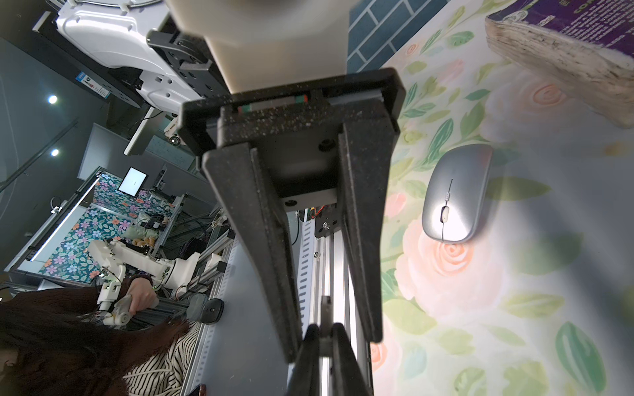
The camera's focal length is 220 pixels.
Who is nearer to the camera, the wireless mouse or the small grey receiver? small grey receiver
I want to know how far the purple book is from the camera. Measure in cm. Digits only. 21.3
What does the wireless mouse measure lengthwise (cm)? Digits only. 10.9
